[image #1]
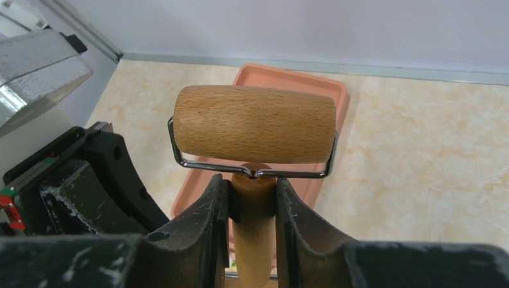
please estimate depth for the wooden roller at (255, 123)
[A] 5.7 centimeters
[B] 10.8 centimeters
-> [B] 10.8 centimeters
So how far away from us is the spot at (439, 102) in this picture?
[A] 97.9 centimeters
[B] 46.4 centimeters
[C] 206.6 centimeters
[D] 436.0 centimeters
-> [B] 46.4 centimeters
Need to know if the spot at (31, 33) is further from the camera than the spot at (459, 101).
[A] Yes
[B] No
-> [B] No
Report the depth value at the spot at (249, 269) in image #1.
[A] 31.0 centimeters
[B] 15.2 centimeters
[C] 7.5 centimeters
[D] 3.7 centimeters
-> [B] 15.2 centimeters
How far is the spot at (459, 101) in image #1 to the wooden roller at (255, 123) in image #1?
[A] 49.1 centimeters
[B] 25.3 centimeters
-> [A] 49.1 centimeters
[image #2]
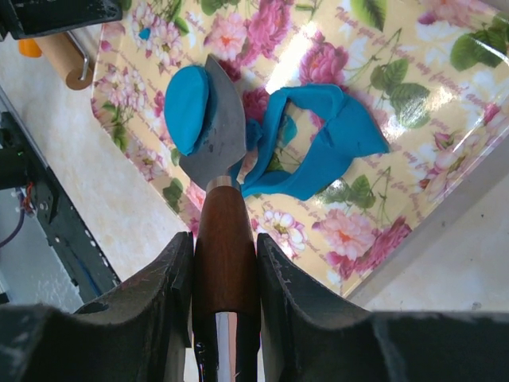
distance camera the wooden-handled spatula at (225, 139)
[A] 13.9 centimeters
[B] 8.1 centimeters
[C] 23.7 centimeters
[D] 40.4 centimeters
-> [C] 23.7 centimeters
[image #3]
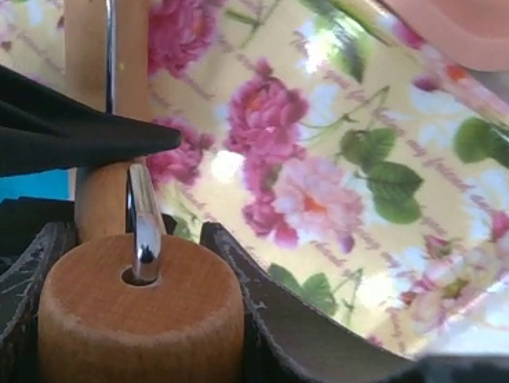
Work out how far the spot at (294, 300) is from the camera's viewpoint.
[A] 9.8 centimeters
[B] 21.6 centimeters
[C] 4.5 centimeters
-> [A] 9.8 centimeters
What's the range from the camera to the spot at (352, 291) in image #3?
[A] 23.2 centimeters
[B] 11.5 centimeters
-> [A] 23.2 centimeters
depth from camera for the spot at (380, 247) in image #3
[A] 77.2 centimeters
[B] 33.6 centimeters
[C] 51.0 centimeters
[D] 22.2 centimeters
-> [D] 22.2 centimeters
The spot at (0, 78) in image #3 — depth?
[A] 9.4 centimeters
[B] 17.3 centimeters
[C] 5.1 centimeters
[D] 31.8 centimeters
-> [B] 17.3 centimeters
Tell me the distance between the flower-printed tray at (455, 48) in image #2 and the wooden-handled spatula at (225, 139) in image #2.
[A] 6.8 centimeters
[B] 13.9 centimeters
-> [B] 13.9 centimeters
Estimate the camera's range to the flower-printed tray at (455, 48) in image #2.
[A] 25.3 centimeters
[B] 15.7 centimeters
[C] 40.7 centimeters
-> [B] 15.7 centimeters
